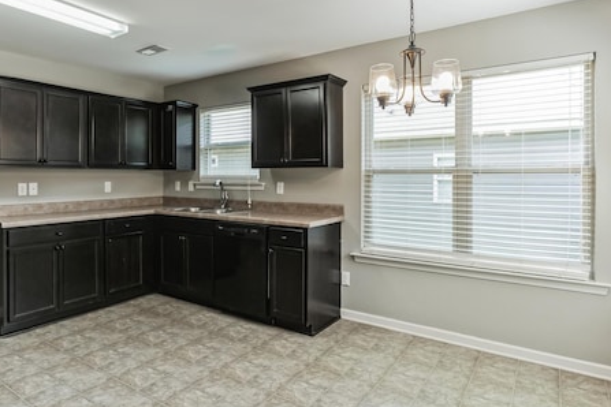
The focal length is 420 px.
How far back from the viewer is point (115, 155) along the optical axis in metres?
4.32

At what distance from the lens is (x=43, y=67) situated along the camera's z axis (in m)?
3.88

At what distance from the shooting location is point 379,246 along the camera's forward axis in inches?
150

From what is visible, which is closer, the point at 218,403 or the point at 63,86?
the point at 218,403

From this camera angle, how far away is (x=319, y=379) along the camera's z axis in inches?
110

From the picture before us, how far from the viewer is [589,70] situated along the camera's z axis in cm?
293

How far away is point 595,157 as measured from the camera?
2938 millimetres

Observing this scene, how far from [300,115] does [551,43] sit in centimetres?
193

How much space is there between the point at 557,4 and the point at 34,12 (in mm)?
3585

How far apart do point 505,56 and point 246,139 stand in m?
2.54

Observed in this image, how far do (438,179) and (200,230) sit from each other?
7.36 ft

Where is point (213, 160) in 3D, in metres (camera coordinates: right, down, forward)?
(-1.10, -0.51, 4.82)

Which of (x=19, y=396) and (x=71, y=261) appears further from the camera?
(x=71, y=261)

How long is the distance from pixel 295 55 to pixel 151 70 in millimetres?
1679

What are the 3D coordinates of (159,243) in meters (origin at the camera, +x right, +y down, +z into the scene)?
(-1.61, 0.44, 4.44)

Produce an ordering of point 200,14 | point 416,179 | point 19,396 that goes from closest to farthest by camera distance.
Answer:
point 19,396 → point 200,14 → point 416,179

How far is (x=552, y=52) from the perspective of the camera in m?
3.00

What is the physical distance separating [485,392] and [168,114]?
158 inches

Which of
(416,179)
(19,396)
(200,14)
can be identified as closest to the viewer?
(19,396)

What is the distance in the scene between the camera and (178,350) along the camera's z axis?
10.2ft

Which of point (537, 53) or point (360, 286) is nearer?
point (537, 53)

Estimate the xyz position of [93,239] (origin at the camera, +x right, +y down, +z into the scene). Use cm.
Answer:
(-203, 35, 381)

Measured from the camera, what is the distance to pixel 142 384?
8.53ft
